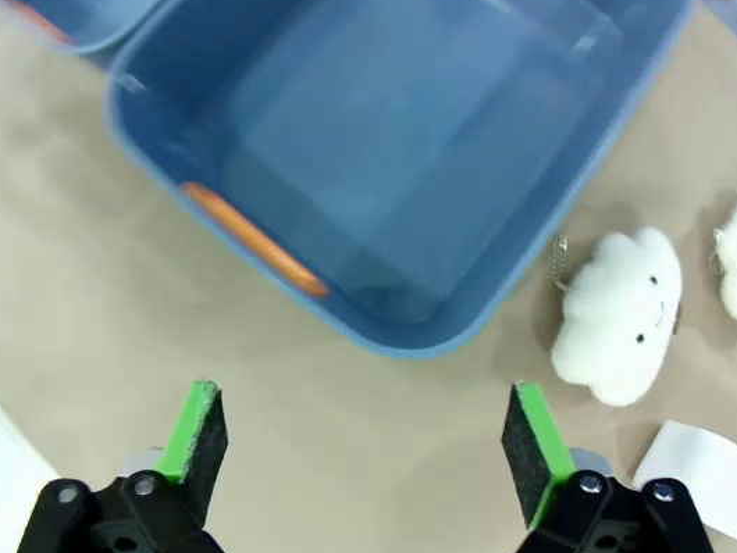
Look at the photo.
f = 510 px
- Where along the depth axis is the point at (527, 296), counting from the camera?
a: 28.8 centimeters
b: 13.6 centimeters
c: 129.8 centimeters
d: 61.1 centimeters
- a
- Estimate the distance that separates the point at (531, 46) and the point at (344, 400).
a: 17.5 centimeters
b: 25.3 centimeters
c: 12.0 centimeters
- b
- Which is more close to camera, the point at (148, 530) or the point at (370, 532)?
a: the point at (370, 532)
b: the point at (148, 530)
- b
- How far is the point at (533, 79) from where the picture was taken?
a: 28.9 centimeters
b: 48.3 centimeters
- a
